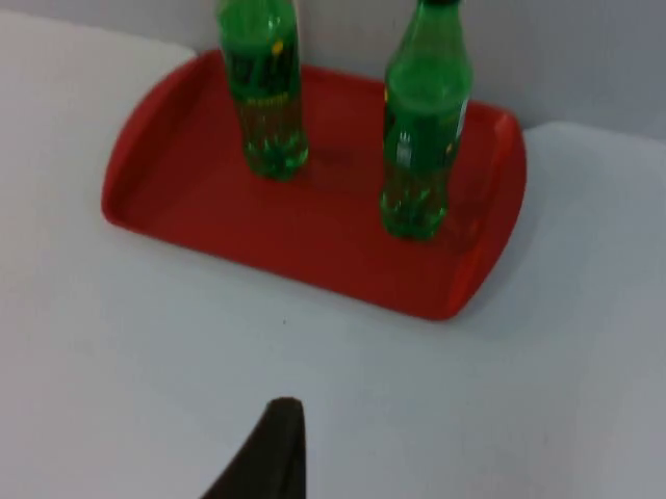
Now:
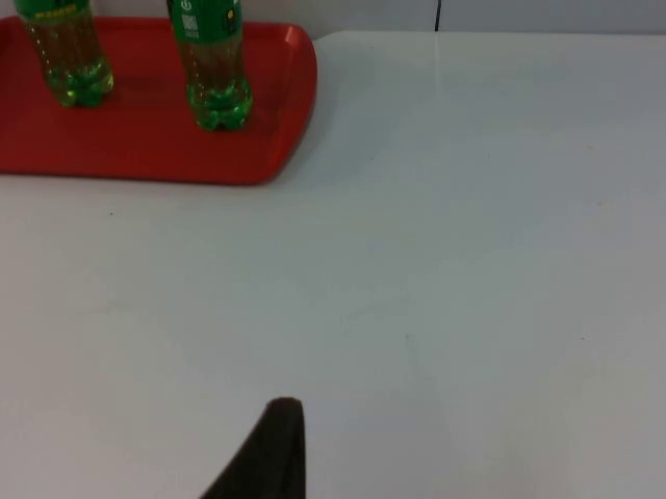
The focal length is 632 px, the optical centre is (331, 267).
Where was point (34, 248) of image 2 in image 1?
[207, 346]
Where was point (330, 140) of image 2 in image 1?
[523, 275]
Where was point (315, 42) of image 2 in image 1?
[528, 133]
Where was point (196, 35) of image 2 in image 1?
[407, 164]
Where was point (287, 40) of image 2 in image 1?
[497, 129]
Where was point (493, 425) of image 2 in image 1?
out of view
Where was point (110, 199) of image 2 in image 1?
[285, 301]
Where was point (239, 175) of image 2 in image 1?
[418, 303]
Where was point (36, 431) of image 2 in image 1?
out of view
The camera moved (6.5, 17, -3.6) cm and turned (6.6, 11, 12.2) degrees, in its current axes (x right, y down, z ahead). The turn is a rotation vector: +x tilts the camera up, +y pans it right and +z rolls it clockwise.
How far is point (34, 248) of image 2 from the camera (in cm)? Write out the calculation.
Match in image 1: (207, 346)
Lens distortion: small
Without the rotation = (207, 346) rotated by (-6.6, -11, -12.2) degrees = (100, 468)
Shift in y = 468 − 248 = 220 px
Pixels from centre = 468 − 267 = 201 px
Depth = (focal length × move down − pixels from centre × move ahead) / shift = (632 × 17 − 201 × (-3.6)) / 220 = (10744 − (-723.6)) / 220 = 11467.6 / 220 = 52.1 cm
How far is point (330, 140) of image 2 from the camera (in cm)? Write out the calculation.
Match in image 1: (523, 275)
Lens distortion: small
Without the rotation = (523, 275) rotated by (-6.6, -11, -12.2) degrees = (403, 319)
Shift in y = 319 − 140 = 179 px
Pixels from centre = 319 − 267 = 52 px
Depth = (focal length × move down − pixels from centre × move ahead) / shift = (632 × 17 − 52 × (-3.6)) / 179 = (10744 − (-187.2)) / 179 = 10931.2 / 179 = 61.1 cm
